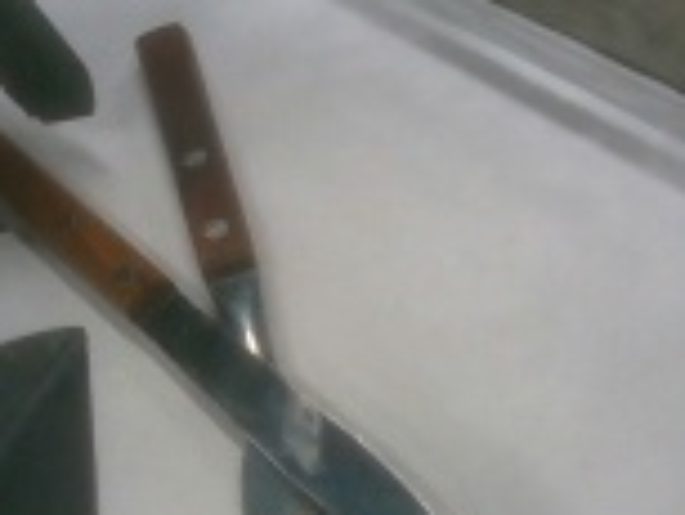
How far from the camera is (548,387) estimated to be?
0.657 feet

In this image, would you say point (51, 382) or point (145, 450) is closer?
point (51, 382)

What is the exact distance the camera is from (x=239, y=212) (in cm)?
23.6

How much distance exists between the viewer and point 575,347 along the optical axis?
0.672 feet

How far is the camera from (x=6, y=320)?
23.9 centimetres

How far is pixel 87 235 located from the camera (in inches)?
9.40

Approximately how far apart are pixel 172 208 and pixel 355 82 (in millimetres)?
62

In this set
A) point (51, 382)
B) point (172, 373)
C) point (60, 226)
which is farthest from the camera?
point (60, 226)

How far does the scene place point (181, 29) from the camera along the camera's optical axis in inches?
11.24

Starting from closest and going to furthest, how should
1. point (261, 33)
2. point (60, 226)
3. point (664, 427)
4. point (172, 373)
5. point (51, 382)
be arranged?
point (51, 382)
point (664, 427)
point (172, 373)
point (60, 226)
point (261, 33)

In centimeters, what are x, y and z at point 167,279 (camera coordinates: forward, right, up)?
(22.6, -4.1, -0.5)

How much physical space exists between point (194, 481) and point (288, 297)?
50mm

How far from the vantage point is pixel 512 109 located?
25.4 cm

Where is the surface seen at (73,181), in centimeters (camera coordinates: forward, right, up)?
(26.7, -7.4, 2.1)

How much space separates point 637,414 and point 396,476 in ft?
0.164

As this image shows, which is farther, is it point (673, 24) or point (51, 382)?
point (673, 24)

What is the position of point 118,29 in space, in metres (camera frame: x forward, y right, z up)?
(0.309, -0.071, 0.071)

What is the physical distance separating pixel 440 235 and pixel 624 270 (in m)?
0.043

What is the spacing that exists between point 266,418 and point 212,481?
1.7 centimetres

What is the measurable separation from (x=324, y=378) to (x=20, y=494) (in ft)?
0.448

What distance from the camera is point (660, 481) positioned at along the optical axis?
18.3cm

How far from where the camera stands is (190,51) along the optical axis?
0.279m

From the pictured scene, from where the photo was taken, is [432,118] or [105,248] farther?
[432,118]
